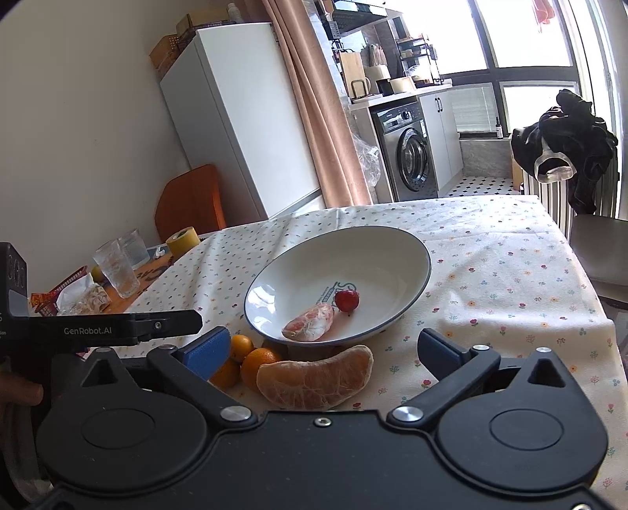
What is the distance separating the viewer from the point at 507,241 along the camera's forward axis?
1.021 feet

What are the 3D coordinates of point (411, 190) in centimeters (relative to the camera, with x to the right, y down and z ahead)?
(58.6, -45.4, 183.7)

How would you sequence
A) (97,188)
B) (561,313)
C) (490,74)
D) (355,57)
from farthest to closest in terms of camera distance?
1. (490,74)
2. (355,57)
3. (97,188)
4. (561,313)

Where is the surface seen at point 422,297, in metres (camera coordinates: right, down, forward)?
(0.103, 0.039, 0.286)

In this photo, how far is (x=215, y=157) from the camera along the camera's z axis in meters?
1.167

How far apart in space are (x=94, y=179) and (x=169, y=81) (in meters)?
0.591

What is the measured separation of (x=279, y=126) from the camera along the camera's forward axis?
3.707ft

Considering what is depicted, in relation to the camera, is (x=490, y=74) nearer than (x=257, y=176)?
No

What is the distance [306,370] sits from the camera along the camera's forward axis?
210 mm

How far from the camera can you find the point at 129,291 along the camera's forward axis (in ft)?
1.814

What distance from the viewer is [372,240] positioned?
36.6 centimetres

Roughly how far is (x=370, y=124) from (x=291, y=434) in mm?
1681

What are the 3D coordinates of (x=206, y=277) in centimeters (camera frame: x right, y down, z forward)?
(-19.7, 3.1, 47.2)

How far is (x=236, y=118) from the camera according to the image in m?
0.988

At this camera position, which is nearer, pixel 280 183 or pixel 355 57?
pixel 280 183

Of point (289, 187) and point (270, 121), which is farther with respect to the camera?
point (289, 187)

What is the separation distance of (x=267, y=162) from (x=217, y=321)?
0.897 meters

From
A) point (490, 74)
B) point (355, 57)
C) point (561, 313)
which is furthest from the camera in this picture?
point (490, 74)

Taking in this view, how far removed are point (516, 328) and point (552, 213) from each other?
1.074 metres

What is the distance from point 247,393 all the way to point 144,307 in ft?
1.114

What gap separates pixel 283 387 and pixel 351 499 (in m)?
0.186

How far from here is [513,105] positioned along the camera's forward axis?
191.0cm

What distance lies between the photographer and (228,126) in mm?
995
